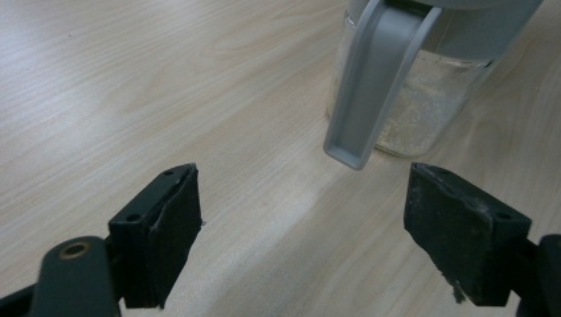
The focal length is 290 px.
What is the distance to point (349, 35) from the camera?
132 millimetres

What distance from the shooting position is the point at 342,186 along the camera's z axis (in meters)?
0.155

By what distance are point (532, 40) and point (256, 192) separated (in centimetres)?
28.7

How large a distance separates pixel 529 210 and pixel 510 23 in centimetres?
10.2

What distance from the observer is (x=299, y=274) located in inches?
4.99

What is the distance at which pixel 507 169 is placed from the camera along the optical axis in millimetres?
166

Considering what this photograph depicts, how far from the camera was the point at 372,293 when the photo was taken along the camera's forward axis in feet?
0.403

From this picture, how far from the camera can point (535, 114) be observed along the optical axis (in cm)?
19.5

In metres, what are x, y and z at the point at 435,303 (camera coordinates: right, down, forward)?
(0.066, 0.062, 0.122)

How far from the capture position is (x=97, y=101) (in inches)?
7.34

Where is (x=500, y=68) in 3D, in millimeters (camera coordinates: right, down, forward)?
(176, -73, 227)

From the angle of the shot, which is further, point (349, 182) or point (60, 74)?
point (60, 74)

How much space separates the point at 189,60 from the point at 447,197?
201 mm

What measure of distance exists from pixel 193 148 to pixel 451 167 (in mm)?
150

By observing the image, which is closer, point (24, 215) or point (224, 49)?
point (24, 215)

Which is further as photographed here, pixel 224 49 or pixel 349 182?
pixel 224 49

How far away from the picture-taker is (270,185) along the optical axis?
0.154m
